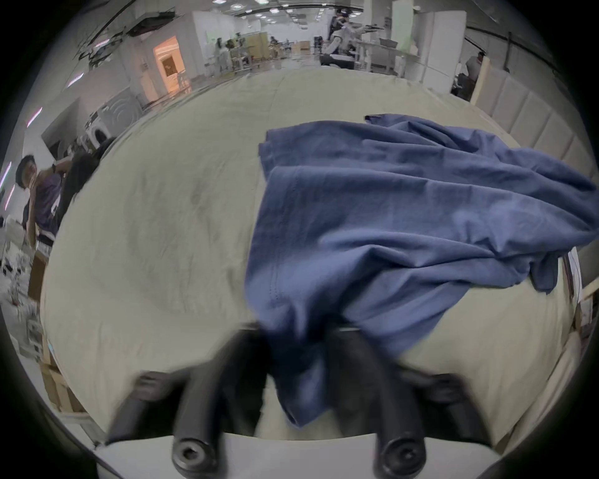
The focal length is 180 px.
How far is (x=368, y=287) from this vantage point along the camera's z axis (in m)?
0.109

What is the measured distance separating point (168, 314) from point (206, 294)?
0.042 m

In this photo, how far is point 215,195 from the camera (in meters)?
0.164

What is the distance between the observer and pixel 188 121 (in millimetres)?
299

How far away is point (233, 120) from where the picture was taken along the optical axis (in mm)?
256

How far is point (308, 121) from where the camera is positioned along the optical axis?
0.751ft

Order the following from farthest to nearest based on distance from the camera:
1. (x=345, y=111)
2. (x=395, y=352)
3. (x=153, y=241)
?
(x=345, y=111) > (x=153, y=241) > (x=395, y=352)

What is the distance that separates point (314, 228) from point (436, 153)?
17.9cm

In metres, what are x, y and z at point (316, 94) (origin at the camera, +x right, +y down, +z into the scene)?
(0.037, -0.315, 0.300)

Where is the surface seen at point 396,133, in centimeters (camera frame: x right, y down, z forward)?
(11.4, -12.7, 16.5)

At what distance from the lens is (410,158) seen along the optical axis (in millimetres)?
155

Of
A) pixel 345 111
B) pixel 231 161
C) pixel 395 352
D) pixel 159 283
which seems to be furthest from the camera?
pixel 345 111

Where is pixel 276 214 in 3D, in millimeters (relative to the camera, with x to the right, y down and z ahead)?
(-16, -18, 124)

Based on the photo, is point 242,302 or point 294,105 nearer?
point 242,302

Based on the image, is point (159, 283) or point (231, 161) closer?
point (159, 283)

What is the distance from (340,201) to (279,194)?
0.045 m

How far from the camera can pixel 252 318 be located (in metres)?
0.108

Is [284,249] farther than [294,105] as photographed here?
No

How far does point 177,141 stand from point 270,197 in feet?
0.957

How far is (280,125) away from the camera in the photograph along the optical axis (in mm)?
225

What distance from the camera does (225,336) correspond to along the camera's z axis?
0.104 meters

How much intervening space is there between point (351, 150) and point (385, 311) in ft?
0.497

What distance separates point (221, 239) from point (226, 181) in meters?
0.072
